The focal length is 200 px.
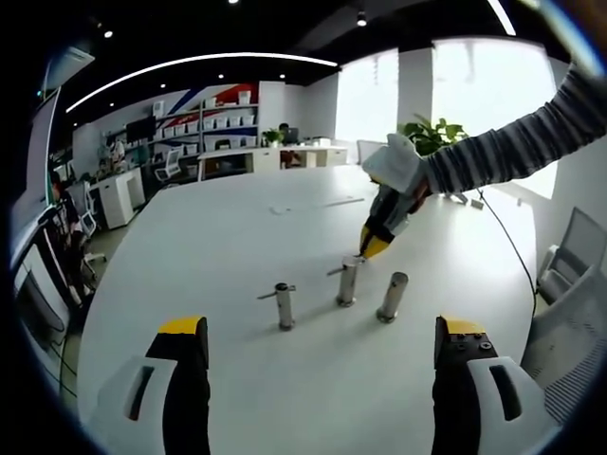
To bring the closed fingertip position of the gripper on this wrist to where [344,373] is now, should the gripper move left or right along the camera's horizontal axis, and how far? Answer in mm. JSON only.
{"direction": "right", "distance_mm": 24}

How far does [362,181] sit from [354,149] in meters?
3.323

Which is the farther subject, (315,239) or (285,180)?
(285,180)

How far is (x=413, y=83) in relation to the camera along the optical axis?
82.02 inches

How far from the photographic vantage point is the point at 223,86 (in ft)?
12.691

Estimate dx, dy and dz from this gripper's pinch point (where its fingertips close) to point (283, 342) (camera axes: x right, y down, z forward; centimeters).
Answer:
(-3.9, 6.1, 7.5)

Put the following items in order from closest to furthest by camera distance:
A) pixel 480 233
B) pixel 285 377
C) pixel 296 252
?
pixel 285 377
pixel 296 252
pixel 480 233

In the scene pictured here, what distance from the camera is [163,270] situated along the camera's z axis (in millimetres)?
273

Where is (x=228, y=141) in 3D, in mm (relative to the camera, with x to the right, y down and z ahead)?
(-2201, -2240, 4321)

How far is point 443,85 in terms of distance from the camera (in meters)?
1.770

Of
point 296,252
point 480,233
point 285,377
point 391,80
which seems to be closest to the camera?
point 285,377

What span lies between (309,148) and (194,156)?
284.2 centimetres

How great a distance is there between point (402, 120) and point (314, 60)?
2.424 meters

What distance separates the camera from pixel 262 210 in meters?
0.521

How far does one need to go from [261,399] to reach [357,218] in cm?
43.7

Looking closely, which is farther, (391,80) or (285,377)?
(391,80)

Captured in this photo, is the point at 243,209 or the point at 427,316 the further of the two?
the point at 243,209

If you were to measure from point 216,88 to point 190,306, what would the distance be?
582.0 cm

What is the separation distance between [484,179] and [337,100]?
472.5cm

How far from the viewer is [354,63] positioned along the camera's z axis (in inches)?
121.98

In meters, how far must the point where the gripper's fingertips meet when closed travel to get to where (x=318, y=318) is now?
0.117

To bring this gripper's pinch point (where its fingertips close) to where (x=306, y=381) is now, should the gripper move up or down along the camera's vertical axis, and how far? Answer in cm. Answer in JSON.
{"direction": "down", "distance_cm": 8.3}

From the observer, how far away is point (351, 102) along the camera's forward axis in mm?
3554

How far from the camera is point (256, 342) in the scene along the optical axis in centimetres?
18.7

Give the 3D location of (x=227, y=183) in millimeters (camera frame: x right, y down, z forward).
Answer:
(-392, -211, 807)

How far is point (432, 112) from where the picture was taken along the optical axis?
6.648ft

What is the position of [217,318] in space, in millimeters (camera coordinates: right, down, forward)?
(-121, 107, 208)
